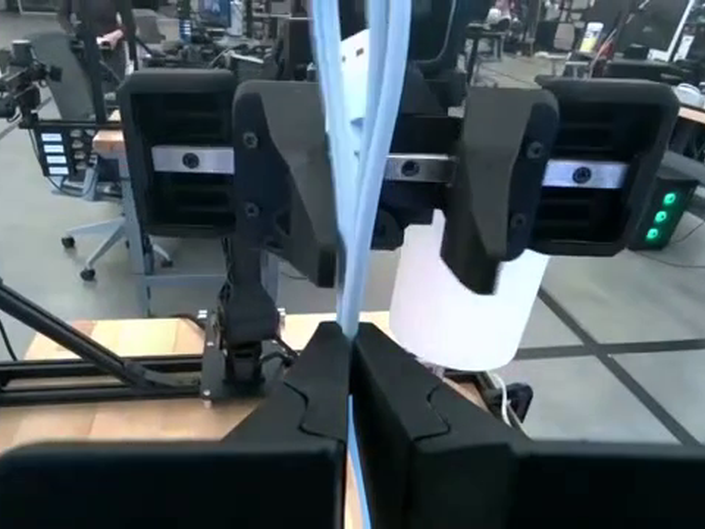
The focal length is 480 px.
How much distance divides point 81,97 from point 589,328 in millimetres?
2591

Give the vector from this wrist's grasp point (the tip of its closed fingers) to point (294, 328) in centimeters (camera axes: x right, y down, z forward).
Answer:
(-10.4, 9.5, 72.7)

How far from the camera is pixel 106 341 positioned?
751mm

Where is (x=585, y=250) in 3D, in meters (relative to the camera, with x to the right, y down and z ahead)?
(0.091, -0.006, 0.196)

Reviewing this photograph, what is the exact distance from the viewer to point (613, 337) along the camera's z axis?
2.43m

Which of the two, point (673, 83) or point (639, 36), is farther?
point (639, 36)

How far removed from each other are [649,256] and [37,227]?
150.22 inches

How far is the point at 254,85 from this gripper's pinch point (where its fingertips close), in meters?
0.10

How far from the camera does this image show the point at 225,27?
120.45 inches

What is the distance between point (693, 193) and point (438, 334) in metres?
3.60

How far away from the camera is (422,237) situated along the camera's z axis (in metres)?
0.53

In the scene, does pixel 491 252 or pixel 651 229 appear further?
pixel 651 229

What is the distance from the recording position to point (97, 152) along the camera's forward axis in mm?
1687

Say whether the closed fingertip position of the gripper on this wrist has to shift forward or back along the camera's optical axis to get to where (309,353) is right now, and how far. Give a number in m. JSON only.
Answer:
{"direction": "back", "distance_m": 0.023}

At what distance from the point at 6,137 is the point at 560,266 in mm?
4495

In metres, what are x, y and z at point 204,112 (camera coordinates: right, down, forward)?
(-0.056, -0.058, 0.174)

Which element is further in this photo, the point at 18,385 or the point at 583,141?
the point at 18,385

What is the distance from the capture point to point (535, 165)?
0.17m

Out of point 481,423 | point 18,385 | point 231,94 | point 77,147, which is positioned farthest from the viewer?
point 77,147

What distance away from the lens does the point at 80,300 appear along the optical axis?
2086 mm

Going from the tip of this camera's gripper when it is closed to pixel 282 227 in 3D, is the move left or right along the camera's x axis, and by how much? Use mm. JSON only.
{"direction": "left", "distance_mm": 25}

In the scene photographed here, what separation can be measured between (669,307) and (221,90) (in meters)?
3.12

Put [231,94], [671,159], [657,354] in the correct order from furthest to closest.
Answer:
[671,159] → [657,354] → [231,94]

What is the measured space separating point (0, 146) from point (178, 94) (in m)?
4.61

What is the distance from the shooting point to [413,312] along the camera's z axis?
55.7 centimetres

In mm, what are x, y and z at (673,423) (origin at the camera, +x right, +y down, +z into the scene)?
(1242, 621, 1973)

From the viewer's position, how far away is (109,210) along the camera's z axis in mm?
2877
